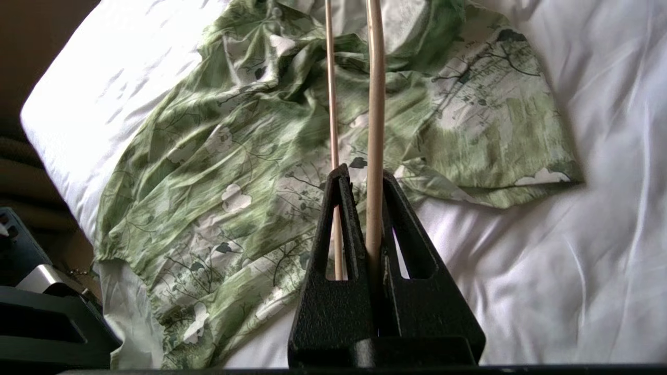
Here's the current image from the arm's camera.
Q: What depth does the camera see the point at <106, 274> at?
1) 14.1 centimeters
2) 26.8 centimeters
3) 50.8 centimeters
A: 3)
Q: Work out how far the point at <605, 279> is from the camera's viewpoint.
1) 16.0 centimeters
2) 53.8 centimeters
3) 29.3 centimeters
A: 3)
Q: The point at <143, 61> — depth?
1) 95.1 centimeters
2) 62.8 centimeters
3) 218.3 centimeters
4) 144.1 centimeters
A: 2)
